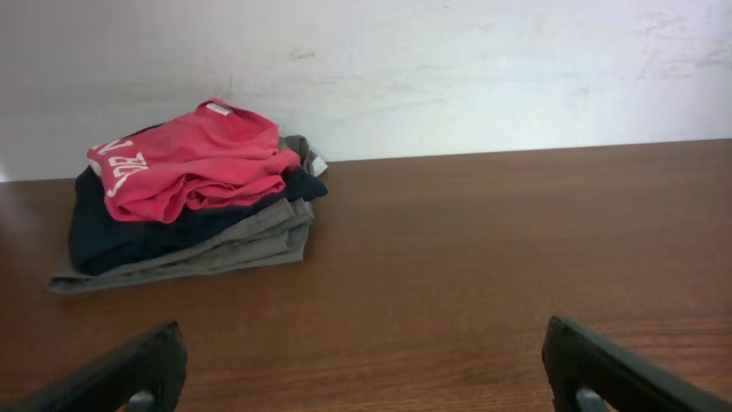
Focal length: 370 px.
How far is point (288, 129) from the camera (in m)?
0.592
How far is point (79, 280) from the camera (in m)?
0.361
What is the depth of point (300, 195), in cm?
43.3
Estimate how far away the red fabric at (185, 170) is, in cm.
42.2
